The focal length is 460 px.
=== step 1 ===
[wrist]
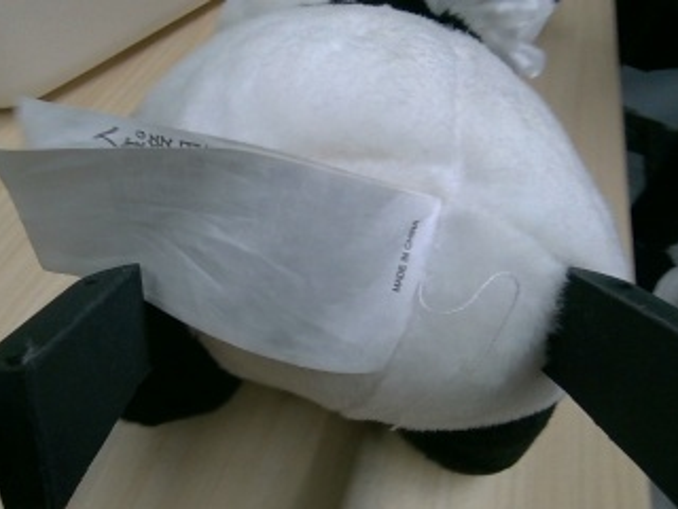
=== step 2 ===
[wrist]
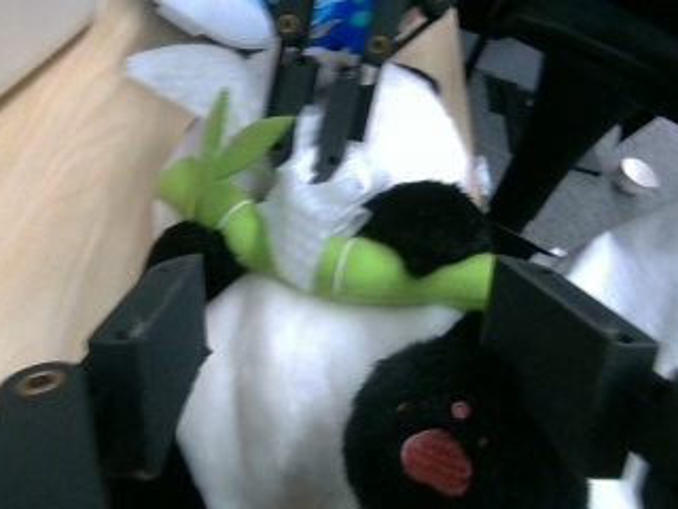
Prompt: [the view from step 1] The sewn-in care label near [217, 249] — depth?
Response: 3.3 in

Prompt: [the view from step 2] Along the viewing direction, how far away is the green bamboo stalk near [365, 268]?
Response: 5.1 in

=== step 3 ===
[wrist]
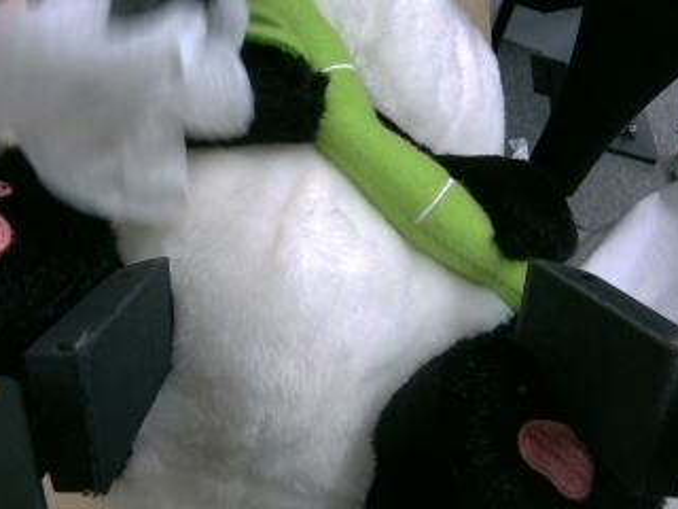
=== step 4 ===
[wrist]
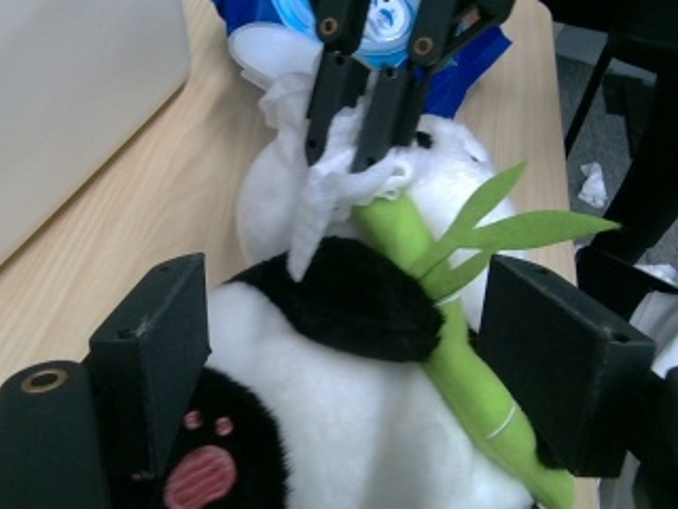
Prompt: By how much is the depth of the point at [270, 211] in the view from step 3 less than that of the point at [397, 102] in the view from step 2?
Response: 2.9 in

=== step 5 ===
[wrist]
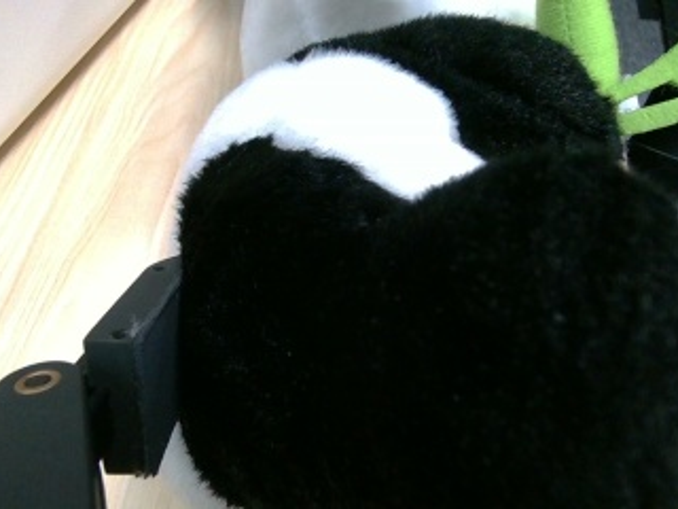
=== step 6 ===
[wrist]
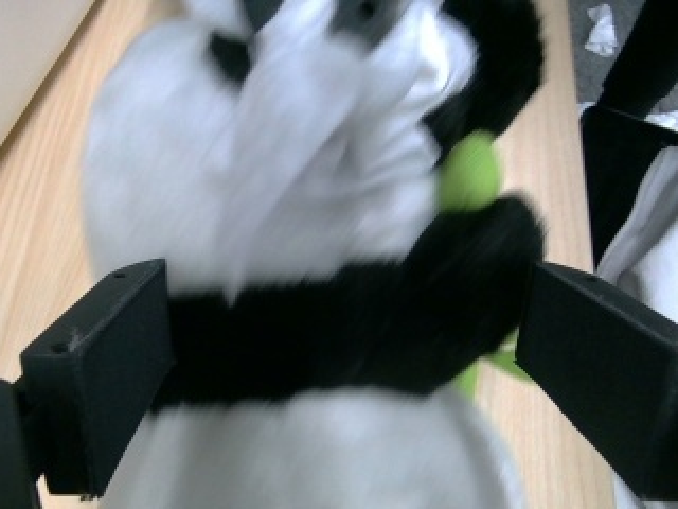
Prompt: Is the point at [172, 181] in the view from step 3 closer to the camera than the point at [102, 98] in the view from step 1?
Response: Yes

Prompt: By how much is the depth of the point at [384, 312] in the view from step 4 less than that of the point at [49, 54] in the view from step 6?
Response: 4.1 in

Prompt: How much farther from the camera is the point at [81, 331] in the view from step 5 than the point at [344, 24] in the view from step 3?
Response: 2.9 in

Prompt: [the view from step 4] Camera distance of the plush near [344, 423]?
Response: 5.3 in

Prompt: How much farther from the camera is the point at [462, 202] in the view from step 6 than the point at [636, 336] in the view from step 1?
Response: 1.3 in

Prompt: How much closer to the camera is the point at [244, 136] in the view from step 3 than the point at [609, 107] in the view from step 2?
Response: 13.5 in

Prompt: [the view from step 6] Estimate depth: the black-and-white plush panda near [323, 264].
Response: 3.9 in

